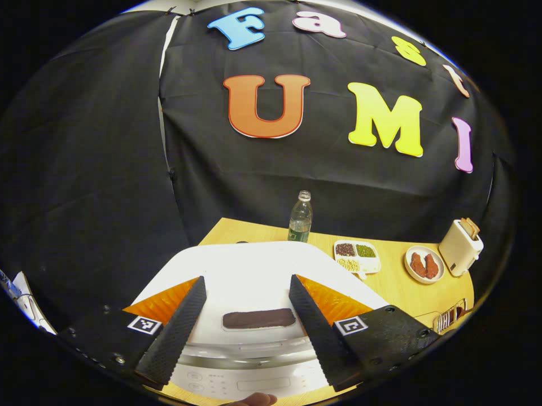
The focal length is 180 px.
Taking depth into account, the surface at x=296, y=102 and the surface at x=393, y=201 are 55.8cm apart.
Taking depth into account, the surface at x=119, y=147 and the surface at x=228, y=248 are 55.1cm apart.
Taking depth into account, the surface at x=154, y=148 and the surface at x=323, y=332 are 74.5cm apart.
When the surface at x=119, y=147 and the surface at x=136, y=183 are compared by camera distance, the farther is the surface at x=136, y=183.
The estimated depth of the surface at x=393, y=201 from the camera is 60.6cm.
